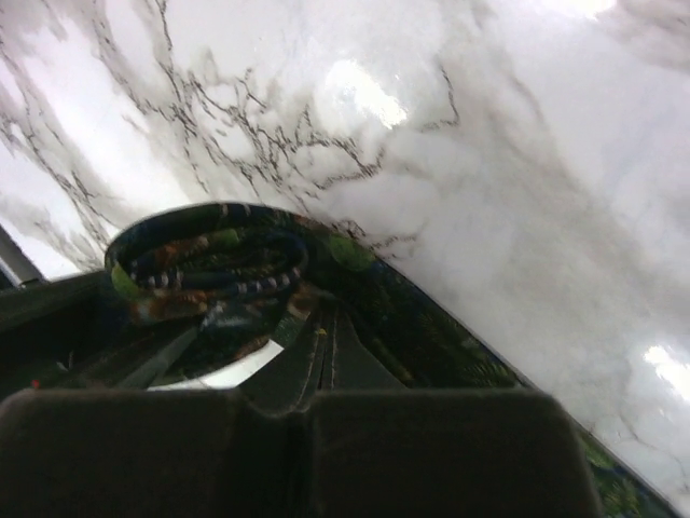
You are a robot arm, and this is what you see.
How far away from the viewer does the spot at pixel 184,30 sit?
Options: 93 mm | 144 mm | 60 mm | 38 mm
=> 144 mm
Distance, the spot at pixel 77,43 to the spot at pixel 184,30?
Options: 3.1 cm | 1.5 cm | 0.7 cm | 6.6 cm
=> 6.6 cm
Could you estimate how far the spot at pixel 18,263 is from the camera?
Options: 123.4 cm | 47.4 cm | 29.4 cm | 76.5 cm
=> 29.4 cm
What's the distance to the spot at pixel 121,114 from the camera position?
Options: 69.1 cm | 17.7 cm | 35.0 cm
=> 17.7 cm
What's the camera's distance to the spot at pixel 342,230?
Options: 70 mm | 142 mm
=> 142 mm
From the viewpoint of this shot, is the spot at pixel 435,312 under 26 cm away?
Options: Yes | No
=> Yes
